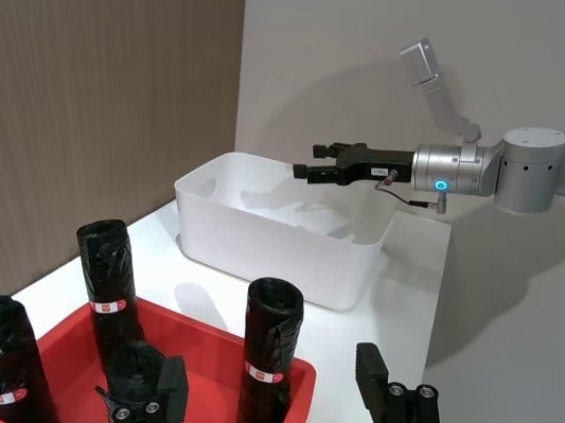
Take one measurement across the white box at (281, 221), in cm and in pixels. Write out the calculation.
Actual size: about 29.2 cm
Endpoints: (175, 185), (376, 255)
Size in pixels = sqrt((376 - 175)^2 + (255 - 185)^2) = 213 px
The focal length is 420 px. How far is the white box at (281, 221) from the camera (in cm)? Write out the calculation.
Depth = focal length * actual size / size in pixels = 420 * 29.2 / 213 = 57.6 cm
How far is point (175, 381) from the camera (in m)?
0.169
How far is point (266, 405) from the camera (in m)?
0.351
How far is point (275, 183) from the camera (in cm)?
70.9
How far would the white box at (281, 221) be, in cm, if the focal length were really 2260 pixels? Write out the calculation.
Depth = focal length * actual size / size in pixels = 2260 * 29.2 / 213 = 309.8 cm
